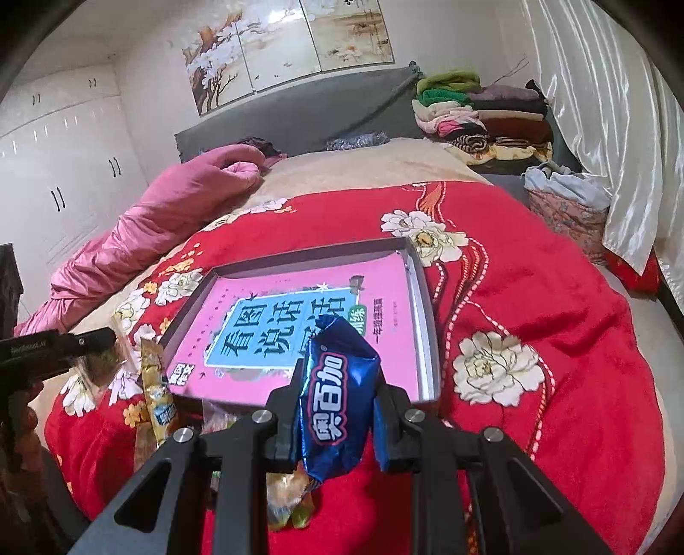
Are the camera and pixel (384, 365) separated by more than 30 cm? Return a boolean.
False
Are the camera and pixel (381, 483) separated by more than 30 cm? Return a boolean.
False
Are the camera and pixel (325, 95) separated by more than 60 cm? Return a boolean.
True
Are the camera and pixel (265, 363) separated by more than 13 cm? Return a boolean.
True
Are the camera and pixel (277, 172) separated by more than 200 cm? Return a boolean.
False
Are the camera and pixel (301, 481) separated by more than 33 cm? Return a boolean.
False
